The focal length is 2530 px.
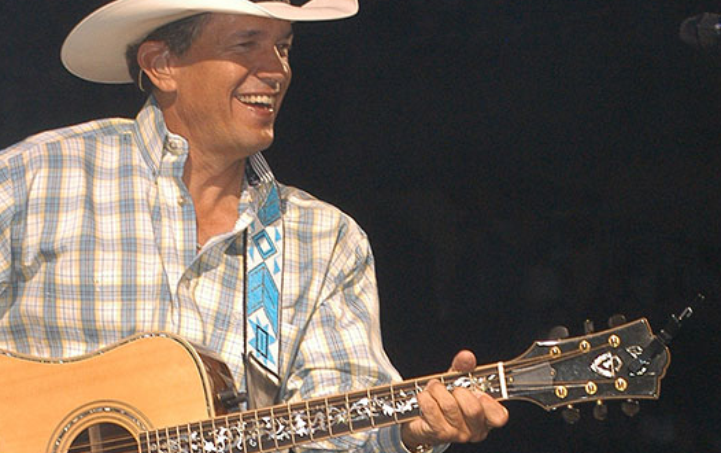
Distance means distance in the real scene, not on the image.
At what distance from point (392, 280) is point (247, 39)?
2.18 m

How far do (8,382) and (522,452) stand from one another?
119 inches

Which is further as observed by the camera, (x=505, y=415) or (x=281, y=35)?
(x=281, y=35)

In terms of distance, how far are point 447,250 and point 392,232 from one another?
206mm

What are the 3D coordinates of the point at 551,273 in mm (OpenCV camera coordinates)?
(667, 165, 8830)

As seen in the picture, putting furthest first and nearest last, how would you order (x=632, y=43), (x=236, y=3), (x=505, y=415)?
(x=632, y=43) > (x=236, y=3) > (x=505, y=415)

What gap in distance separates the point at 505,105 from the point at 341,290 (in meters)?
1.68

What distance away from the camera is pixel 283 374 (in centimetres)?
699

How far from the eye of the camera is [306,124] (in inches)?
353

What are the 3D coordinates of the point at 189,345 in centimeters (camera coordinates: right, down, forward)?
(-41, 29, 608)

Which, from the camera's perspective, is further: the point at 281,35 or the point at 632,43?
the point at 632,43

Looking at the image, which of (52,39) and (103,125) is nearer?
(103,125)

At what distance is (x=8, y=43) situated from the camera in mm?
8947

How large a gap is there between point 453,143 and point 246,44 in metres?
2.01

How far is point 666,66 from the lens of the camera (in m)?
8.58

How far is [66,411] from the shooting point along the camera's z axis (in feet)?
20.3

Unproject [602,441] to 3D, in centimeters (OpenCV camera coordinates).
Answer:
(85, 75, 887)

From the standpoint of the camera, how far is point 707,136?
8564 millimetres

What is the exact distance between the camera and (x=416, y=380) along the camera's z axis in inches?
231

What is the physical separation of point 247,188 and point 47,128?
188cm

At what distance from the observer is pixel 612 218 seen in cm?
875

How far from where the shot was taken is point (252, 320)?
686 centimetres

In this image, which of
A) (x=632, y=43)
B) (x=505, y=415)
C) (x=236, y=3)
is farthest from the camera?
(x=632, y=43)
